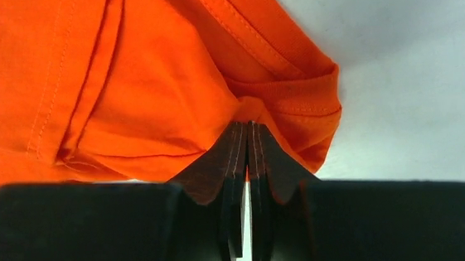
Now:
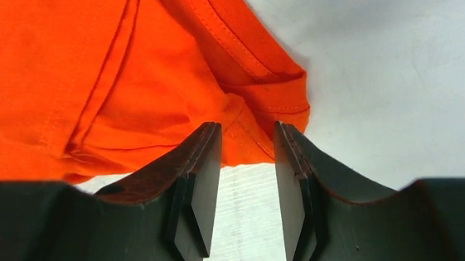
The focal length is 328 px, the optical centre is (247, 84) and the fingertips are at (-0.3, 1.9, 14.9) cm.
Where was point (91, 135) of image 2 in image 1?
[85, 140]
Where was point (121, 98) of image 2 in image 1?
[115, 98]
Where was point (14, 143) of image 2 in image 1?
[0, 150]
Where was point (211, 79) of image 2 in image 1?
[218, 77]
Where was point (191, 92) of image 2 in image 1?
[196, 92]
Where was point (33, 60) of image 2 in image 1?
[9, 57]
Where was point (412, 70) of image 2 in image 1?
out of view
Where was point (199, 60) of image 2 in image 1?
[202, 54]
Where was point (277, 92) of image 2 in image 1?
[301, 90]
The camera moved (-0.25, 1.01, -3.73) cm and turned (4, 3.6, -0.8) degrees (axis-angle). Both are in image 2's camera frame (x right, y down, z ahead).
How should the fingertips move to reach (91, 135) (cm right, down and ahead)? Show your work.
In image 1: (85, 140)
Lens distortion: small
Corrected for the turn = (85, 140) rotated by (-4, -3.6, 0.8) degrees = (55, 164)
Disparity in x = 55 - 91 = -36 px
Pixels from centre = 55 - 247 = -192 px
Depth = (focal length · move right - pixels from centre · move ahead) / disparity = (328 · (-0.25) - (-192) · (-3.73)) / (-36) = (-82 - 716.16) / (-36) = -798.16 / (-36) = 22.2 cm
Right of the camera = (x - centre x) · depth / focal length = (91 - 247) · 22.2 / 328 = -10.6 cm
Down from the camera = (y - centre y) · depth / focal length = (135 - 84) · 22.2 / 328 = 3.5 cm
From the fingertips = (right, down, depth) - fingertips = (-10.6, 3.5, 22.2) - (-0.3, 1.9, 14.9) = (-10.3, 1.6, 7.3) cm
Between the fingers? no
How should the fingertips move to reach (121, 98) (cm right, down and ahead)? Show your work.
In image 1: (115, 98)
Lens distortion: small
Corrected for the turn = (115, 98) rotated by (-4, -3.6, 0.8) degrees = (89, 120)
Disparity in x = 89 - 121 = -32 px
Pixels from centre = 89 - 247 = -158 px
Depth = (focal length · move right - pixels from centre · move ahead) / disparity = (328 · (-0.25) - (-158) · (-3.73)) / (-32) = (-82 - 589.34) / (-32) = -671.34 / (-32) = 21.0 cm
Right of the camera = (x - centre x) · depth / focal length = (121 - 247) · 21.0 / 328 = -8.1 cm
Down from the camera = (y - centre y) · depth / focal length = (98 - 84) · 21.0 / 328 = 0.9 cm
From the fingertips = (right, down, depth) - fingertips = (-8.1, 0.9, 21.0) - (-0.3, 1.9, 14.9) = (-7.8, -1.0, 6.1) cm
Between the fingers? no
